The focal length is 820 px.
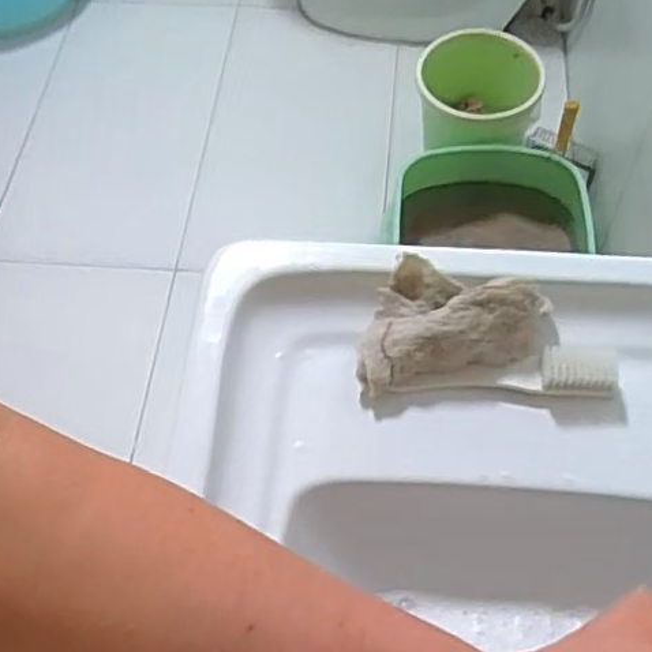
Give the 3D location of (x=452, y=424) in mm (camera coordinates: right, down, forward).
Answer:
(81, 64, 522)

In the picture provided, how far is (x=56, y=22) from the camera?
6.623 ft

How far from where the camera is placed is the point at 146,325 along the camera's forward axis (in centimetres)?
165.5

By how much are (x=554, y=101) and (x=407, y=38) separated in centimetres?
37.1

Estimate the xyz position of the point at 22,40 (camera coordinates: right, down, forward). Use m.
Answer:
(-0.732, -0.689, 2.026)

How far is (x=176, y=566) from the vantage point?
27.5cm

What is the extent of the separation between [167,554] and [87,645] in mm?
39

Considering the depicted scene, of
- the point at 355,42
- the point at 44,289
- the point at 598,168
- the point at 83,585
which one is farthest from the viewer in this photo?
the point at 355,42

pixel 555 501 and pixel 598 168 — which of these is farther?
pixel 598 168

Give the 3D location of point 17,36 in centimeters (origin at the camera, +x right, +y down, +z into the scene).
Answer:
(-74.0, -69.4, 201.1)

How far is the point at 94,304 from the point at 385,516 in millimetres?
1269

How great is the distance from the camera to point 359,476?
51.2cm

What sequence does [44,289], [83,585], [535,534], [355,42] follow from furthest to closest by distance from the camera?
[355,42] > [44,289] > [535,534] > [83,585]

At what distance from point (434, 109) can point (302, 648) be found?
1324 mm

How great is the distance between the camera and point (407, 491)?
0.507 meters

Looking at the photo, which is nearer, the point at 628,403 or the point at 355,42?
the point at 628,403

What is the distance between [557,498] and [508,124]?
110.9cm

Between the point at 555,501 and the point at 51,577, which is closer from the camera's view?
the point at 51,577

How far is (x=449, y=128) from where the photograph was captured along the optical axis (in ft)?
4.893

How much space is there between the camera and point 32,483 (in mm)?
280

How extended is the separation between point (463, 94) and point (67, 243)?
1174 mm

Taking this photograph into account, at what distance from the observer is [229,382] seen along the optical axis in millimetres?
536

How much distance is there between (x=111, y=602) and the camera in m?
0.270
